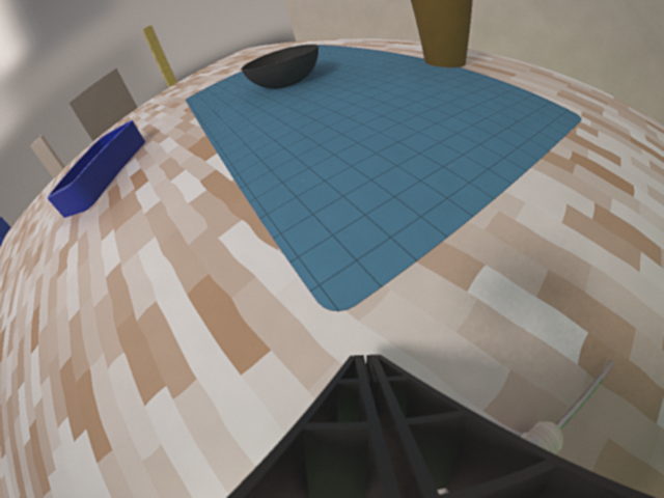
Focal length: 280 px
The point at (42, 142) and the bowl @ (282, 70): which is further from the camera?
[1] the bowl @ (282, 70)
[2] the point at (42, 142)
=> 2
The cup @ (443, 30) and the point at (277, 171): which is further from the camera?
[1] the cup @ (443, 30)
[2] the point at (277, 171)
=> 1
The point at (520, 120) and the tray @ (97, 170): which is further from the camera?
[1] the point at (520, 120)
[2] the tray @ (97, 170)
=> 2
The point at (515, 149) and the point at (453, 48): which is further from the camera?
[1] the point at (515, 149)
[2] the point at (453, 48)
=> 2
